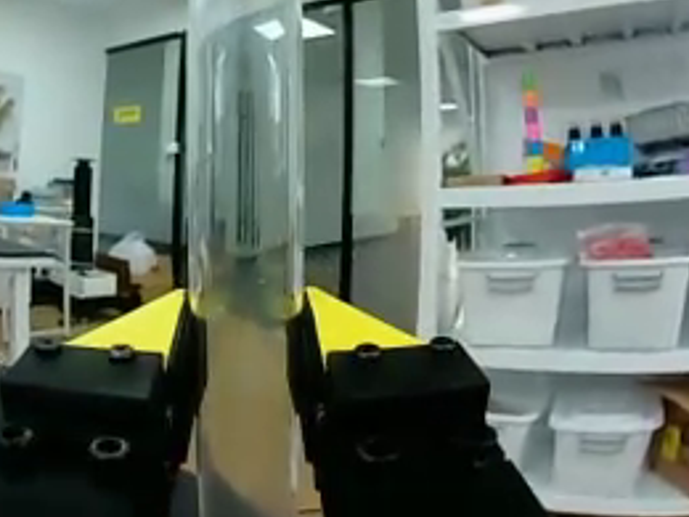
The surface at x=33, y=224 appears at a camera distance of 293 cm.
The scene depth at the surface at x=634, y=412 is 133 cm.
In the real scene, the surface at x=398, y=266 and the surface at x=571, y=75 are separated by 202 cm, point to point.
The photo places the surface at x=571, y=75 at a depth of 171 cm.
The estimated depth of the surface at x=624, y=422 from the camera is 128 cm.
